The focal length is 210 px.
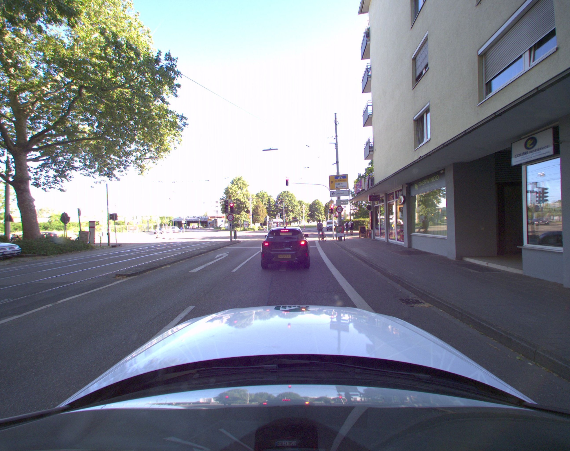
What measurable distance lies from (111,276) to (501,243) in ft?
41.3

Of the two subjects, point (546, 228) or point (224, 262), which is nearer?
point (546, 228)

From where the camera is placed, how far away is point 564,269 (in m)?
4.01

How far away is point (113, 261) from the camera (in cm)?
971

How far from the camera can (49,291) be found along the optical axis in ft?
16.8

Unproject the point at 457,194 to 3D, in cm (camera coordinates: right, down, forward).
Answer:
(554, -97, 701)

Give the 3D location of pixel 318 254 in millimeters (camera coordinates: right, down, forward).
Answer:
(1477, 1461, 10573)

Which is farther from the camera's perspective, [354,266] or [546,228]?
[354,266]

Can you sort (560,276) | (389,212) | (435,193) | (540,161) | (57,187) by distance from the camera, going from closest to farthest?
1. (560,276)
2. (540,161)
3. (435,193)
4. (389,212)
5. (57,187)

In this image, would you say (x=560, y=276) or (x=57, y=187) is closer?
(x=560, y=276)

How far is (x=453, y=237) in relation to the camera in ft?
23.4

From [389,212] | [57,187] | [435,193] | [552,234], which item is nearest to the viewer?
[552,234]

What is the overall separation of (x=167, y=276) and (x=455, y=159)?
9551 mm

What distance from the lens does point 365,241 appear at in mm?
15193

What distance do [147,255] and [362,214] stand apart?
3419cm

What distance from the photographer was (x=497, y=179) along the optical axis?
23.2 ft

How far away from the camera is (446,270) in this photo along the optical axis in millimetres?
5793

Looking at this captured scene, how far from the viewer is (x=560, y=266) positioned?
13.4ft

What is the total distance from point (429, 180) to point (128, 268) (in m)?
12.0

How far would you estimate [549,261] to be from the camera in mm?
4402

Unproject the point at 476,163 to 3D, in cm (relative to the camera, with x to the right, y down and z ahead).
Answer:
(612, -195, 696)

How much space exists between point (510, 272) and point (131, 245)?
994 inches

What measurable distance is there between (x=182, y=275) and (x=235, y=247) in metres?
8.10
